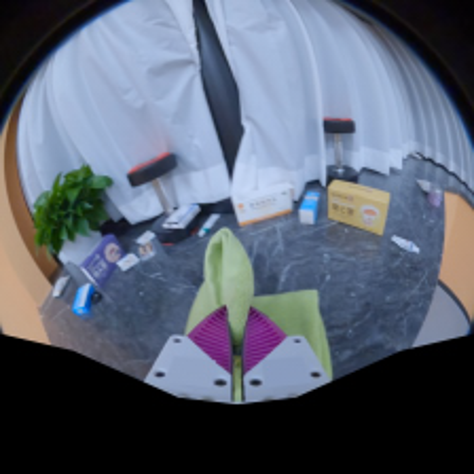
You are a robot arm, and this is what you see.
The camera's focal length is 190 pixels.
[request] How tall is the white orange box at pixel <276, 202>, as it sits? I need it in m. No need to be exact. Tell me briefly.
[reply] The white orange box at pixel <276, 202> rises 0.08 meters from the table.
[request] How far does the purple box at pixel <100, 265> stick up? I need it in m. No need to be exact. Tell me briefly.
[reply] As it sits, the purple box at pixel <100, 265> is 0.09 meters tall.
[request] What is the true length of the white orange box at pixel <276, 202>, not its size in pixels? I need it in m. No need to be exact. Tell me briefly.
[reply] A ruler laid along the white orange box at pixel <276, 202> would read about 0.17 meters.
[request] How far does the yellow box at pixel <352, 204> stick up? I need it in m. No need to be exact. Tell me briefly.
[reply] In this pose, the height of the yellow box at pixel <352, 204> is 0.10 meters.
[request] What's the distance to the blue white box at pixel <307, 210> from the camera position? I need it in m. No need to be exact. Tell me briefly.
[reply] The blue white box at pixel <307, 210> appears at a camera distance of 0.47 meters.
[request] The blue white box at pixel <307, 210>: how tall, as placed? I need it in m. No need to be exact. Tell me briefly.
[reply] The blue white box at pixel <307, 210> rises 0.04 meters from the table.
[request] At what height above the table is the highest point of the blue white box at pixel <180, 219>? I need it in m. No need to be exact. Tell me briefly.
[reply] The top of the blue white box at pixel <180, 219> is 0.08 meters above the table.
